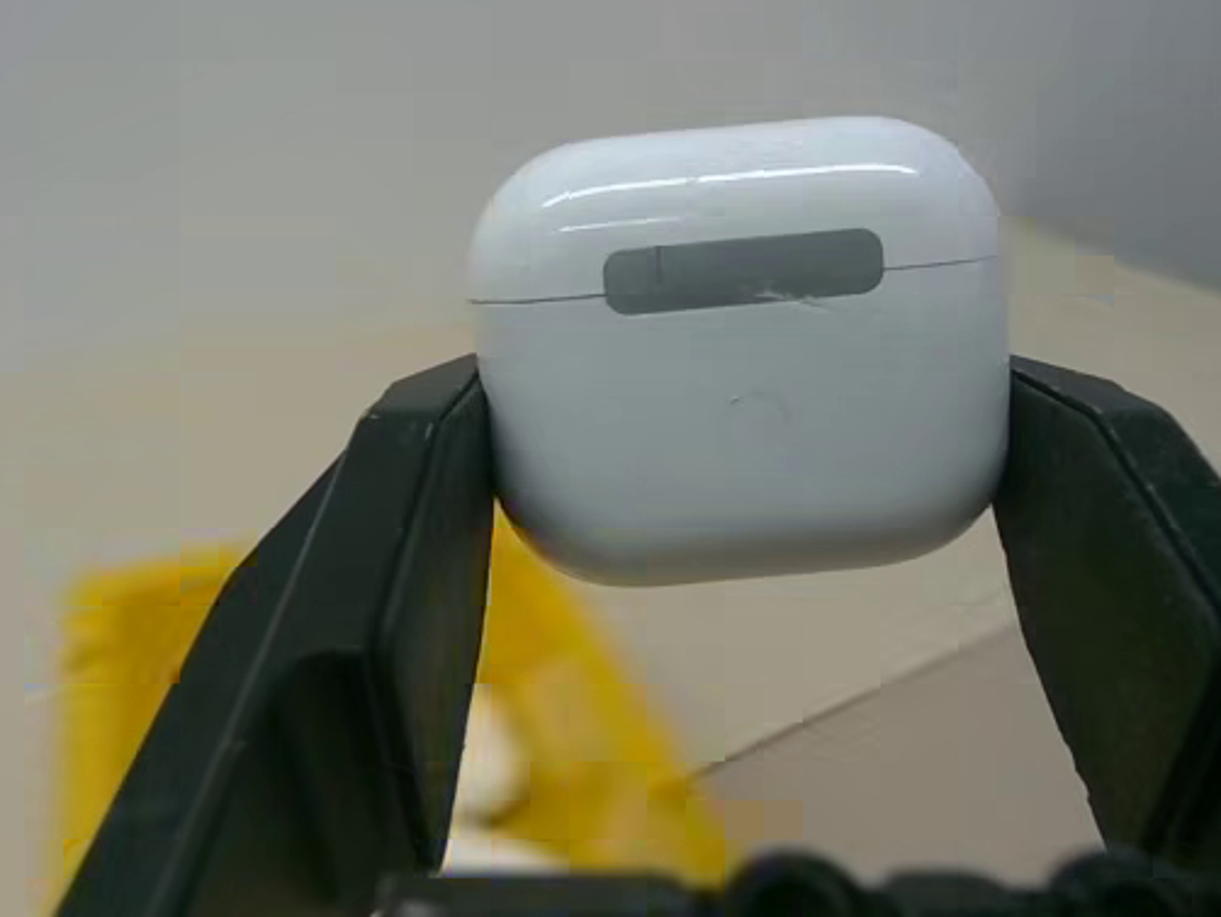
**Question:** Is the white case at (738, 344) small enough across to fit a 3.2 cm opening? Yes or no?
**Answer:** no

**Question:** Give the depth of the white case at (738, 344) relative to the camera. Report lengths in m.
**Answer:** 0.084 m

